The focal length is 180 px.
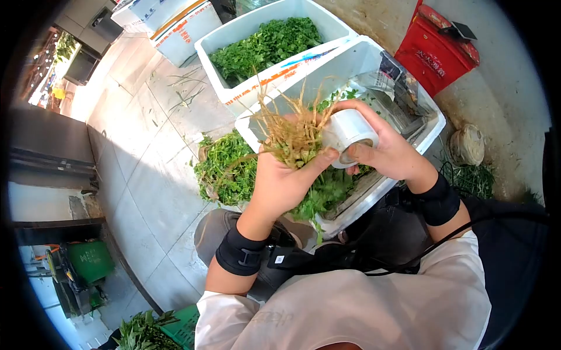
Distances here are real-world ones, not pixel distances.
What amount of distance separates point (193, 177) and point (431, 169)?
922 millimetres

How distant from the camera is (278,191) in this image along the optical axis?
0.685ft

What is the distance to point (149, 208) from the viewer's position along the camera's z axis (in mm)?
826

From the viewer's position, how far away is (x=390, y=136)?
190 millimetres

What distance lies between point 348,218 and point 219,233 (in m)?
0.326

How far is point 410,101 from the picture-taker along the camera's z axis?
1.633 ft

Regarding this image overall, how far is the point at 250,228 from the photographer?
0.228 m

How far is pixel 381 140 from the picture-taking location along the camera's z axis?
0.197m

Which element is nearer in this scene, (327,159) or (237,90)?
(327,159)

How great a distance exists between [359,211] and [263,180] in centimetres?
34.1

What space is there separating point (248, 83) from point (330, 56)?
11.05 inches

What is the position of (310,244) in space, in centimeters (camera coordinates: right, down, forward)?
(11.4, 30.3, 71.2)

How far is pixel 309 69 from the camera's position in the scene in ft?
1.620

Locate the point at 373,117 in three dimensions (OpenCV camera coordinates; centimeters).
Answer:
(11.1, -6.9, 19.5)

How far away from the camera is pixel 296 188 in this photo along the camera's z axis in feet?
0.677

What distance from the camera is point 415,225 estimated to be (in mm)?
282

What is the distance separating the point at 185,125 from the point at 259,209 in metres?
0.857

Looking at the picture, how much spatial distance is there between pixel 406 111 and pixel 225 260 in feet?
2.516

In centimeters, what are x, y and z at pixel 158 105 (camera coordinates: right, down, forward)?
(-79.1, -43.1, 87.3)
